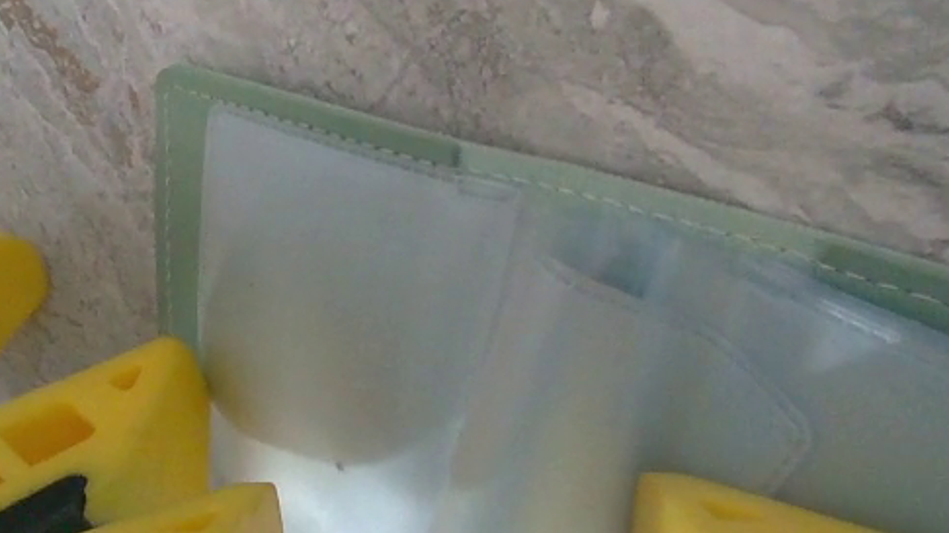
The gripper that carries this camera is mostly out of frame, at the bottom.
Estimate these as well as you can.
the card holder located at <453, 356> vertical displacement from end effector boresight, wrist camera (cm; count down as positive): -0.9
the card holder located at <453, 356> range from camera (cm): 10.7
